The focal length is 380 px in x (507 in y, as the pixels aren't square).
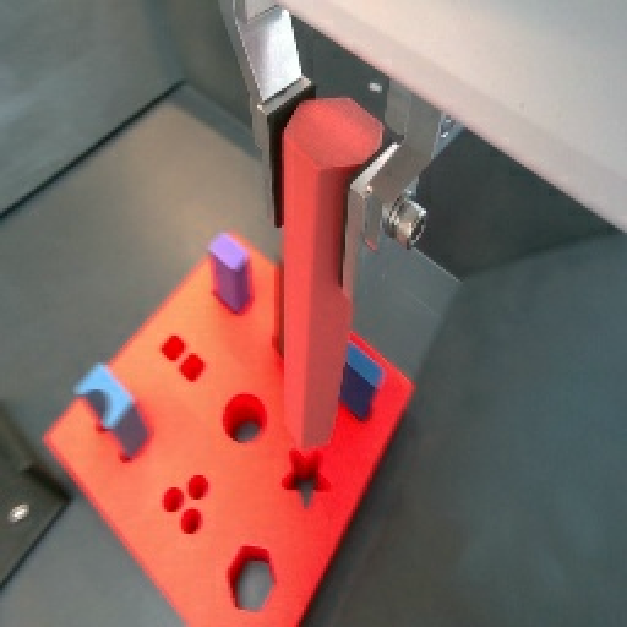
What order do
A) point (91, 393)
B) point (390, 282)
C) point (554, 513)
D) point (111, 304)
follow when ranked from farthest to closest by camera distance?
point (390, 282)
point (111, 304)
point (91, 393)
point (554, 513)

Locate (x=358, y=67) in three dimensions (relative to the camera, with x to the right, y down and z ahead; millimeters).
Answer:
(63, -222, 456)

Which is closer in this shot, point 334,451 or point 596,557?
point 596,557

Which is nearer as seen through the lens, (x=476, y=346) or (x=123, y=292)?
(x=476, y=346)

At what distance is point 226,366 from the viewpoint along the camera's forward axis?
1.165ft

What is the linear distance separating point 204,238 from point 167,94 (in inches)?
9.63

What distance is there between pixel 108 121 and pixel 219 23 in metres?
0.191

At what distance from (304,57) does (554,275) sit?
0.350m

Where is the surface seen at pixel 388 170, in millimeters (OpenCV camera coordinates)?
(25, -32, 115)

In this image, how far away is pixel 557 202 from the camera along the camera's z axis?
388 mm

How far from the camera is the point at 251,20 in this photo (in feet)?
0.383

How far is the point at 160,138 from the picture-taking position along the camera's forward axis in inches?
22.01

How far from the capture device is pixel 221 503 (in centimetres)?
30.3

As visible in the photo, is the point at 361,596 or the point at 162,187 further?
the point at 162,187

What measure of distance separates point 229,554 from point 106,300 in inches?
10.60

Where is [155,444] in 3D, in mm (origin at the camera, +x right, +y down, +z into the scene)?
(-127, 83, 319)

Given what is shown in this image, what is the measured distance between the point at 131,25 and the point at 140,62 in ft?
0.135

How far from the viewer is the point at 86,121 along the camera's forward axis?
1.737ft

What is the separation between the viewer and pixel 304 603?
10.94 inches

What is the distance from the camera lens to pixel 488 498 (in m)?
0.277

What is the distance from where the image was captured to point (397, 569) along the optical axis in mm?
285

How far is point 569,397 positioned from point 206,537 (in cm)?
28.7

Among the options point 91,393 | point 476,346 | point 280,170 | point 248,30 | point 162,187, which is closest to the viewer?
point 248,30
